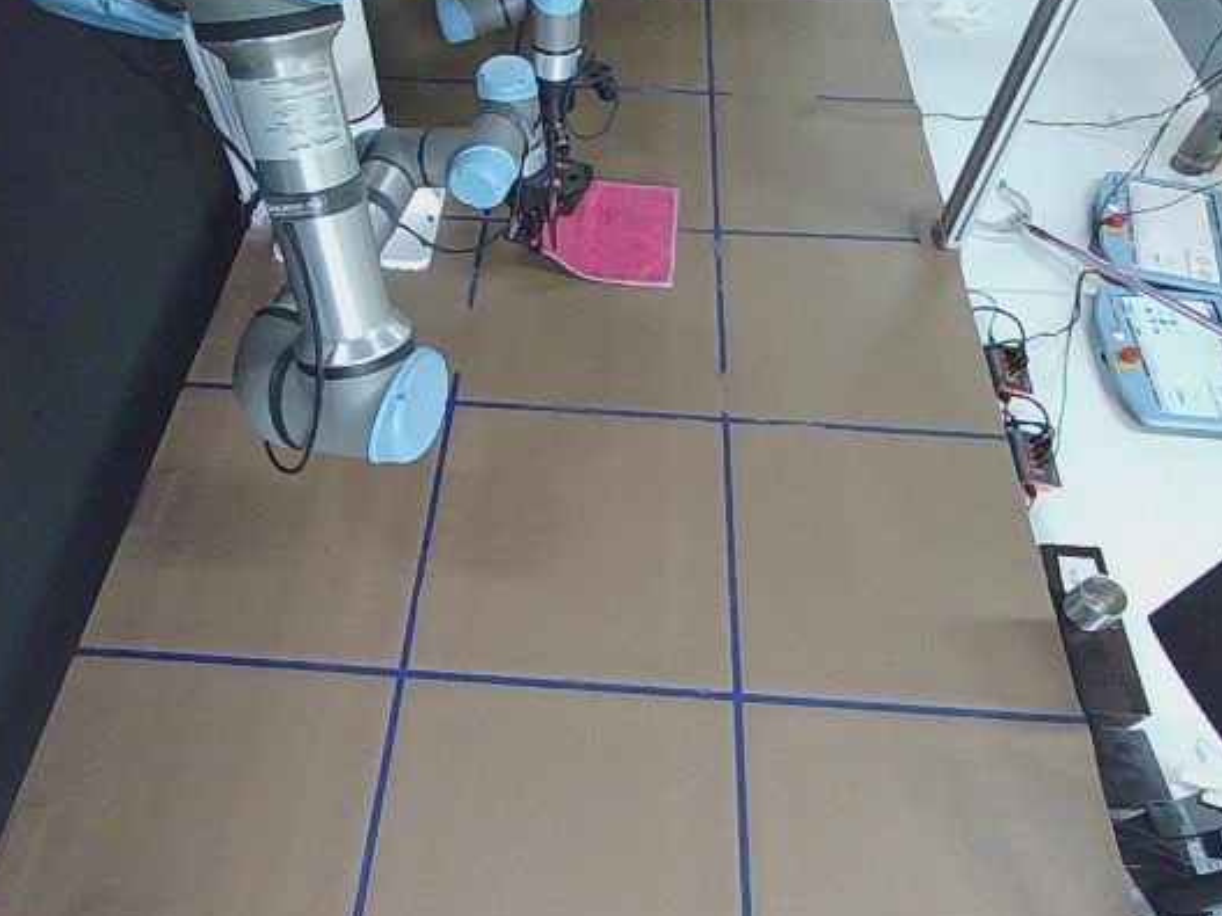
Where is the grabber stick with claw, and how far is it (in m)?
(1026, 223), 1.624 m
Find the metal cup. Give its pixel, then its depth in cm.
(1093, 604), 108.1 cm
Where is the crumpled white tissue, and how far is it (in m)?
(963, 15), 2.031 m
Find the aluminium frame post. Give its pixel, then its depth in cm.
(1023, 91), 119.0 cm
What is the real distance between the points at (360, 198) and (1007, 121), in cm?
98.5
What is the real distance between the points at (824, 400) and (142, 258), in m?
1.038
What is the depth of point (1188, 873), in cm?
97.4
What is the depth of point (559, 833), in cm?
92.1
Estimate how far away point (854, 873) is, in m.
0.900
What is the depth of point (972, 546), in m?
1.120
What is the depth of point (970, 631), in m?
1.054
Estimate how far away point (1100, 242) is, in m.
1.569
